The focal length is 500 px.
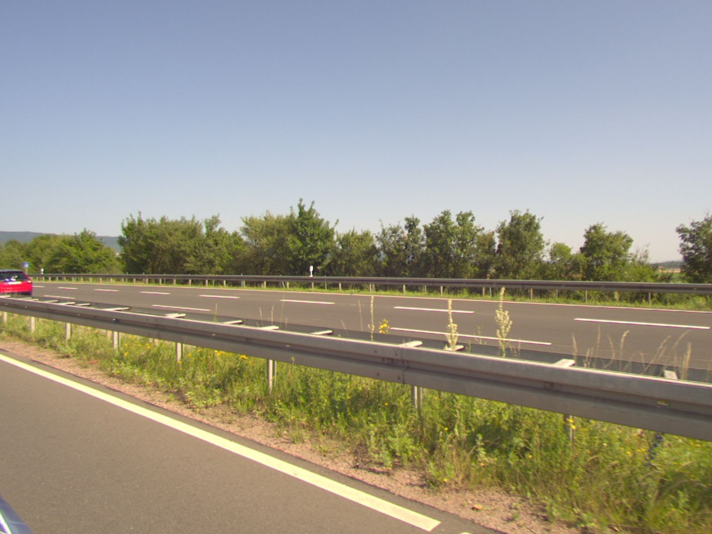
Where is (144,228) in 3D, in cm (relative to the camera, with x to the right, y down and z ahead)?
(-1866, -331, 4535)

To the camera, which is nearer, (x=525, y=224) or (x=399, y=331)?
(x=399, y=331)

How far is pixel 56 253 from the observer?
62.9 m

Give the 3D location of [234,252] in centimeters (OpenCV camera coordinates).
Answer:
(-1034, -117, 4330)

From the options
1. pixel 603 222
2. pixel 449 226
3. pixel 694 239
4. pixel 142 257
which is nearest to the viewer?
pixel 694 239

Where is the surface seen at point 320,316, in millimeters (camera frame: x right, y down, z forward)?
(-1073, 1482, 15745)

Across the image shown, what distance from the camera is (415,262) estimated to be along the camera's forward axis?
1118 inches

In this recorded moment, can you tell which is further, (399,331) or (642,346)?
(399,331)

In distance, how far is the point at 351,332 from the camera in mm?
11996

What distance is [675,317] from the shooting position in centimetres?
1290

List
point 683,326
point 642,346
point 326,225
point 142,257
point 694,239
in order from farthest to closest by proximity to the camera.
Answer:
point 142,257 → point 326,225 → point 694,239 → point 683,326 → point 642,346

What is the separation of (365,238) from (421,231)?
441 centimetres

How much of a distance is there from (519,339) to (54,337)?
30.9 feet

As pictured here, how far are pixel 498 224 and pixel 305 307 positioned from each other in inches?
485

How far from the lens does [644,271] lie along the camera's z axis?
20.2 metres

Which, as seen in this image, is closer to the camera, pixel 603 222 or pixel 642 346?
pixel 642 346

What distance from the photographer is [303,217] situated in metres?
32.6

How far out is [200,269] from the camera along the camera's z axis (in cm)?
4034

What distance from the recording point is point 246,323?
14282mm

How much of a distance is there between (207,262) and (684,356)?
120ft

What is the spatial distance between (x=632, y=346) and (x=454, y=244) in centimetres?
1718

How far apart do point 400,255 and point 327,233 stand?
6141 mm

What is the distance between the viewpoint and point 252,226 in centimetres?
3572
